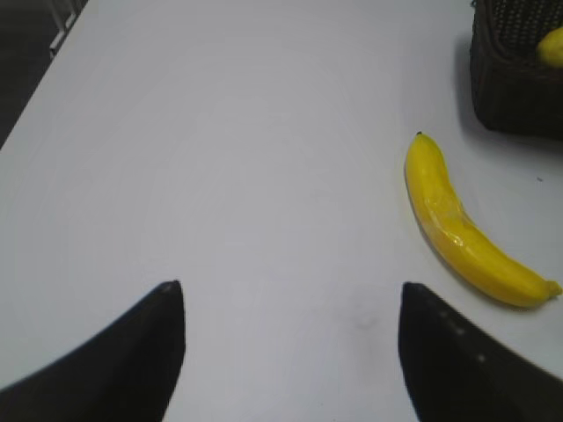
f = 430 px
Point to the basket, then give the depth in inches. [515, 88], 16.3 inches
